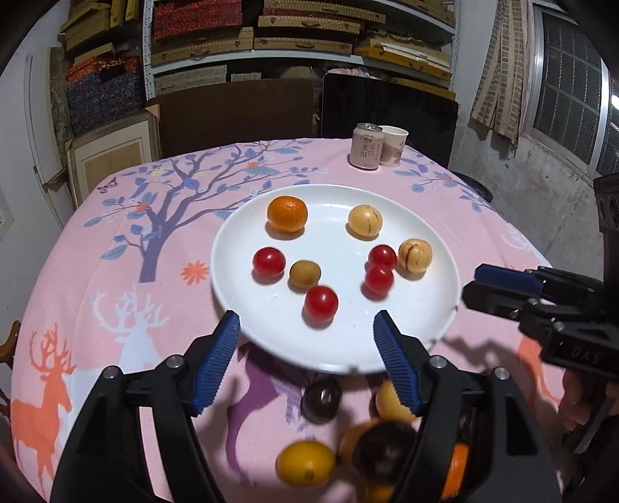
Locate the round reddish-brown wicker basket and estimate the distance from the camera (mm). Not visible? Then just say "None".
None
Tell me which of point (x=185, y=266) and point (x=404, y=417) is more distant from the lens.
Point (x=185, y=266)
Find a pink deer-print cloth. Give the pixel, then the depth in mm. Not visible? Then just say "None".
(x=128, y=302), 202 mm
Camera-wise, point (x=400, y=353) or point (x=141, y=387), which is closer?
Point (x=141, y=387)
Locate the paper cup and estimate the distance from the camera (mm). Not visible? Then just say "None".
(x=393, y=145), 452 mm
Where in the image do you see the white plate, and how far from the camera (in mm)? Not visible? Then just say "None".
(x=433, y=321), 188 mm
